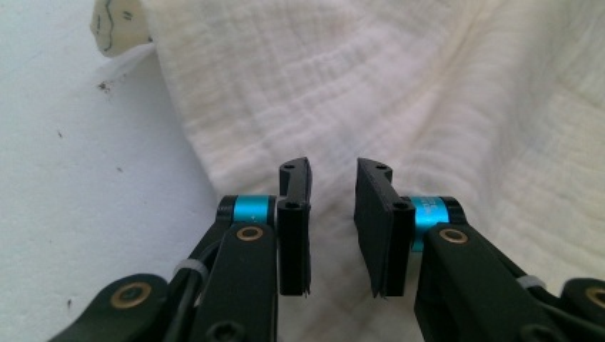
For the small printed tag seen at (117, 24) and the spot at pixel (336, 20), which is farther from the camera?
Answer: I think the spot at pixel (336, 20).
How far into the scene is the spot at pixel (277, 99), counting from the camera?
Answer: About 0.115 m.
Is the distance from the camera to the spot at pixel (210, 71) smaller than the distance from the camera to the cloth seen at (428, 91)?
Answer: yes
